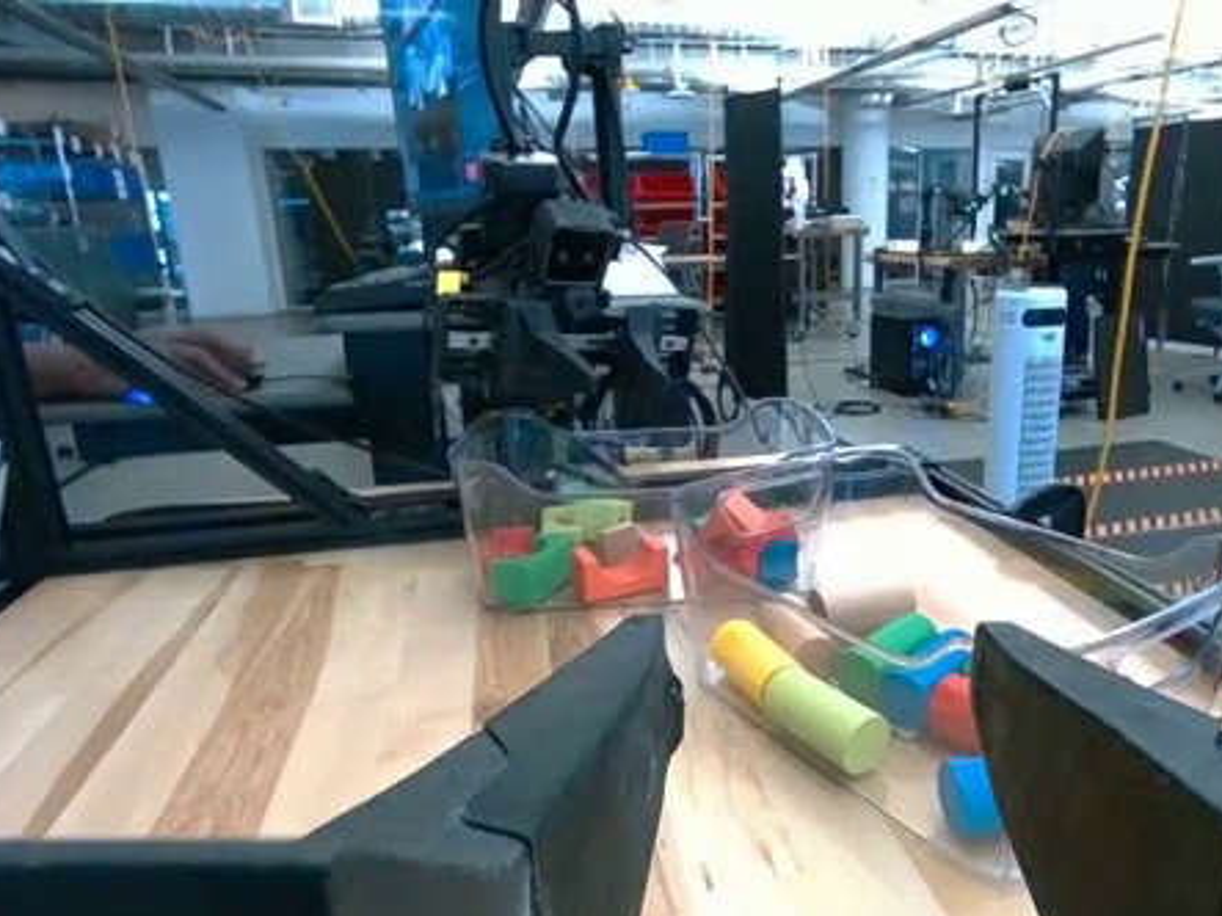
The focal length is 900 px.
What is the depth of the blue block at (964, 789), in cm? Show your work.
Physical size: about 3.2 cm
Opposite edges: (956, 760), (979, 840)
Apparent size = sqrt((979 - 956)^2 + (840 - 760)^2) = 83 px
Distance from the camera = focal length * physical size / apparent size = 900 * 3.2 / 83 = 34.7 cm
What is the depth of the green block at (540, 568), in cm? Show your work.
Physical size: about 5.8 cm
Opposite edges: (494, 594), (571, 551)
Apparent size = sqrt((571 - 494)^2 + (594 - 551)^2) = 88 px
Distance from the camera = focal length * physical size / apparent size = 900 * 5.8 / 88 = 59.3 cm
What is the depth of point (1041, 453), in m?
2.373
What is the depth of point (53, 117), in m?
4.197
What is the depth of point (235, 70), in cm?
436.4
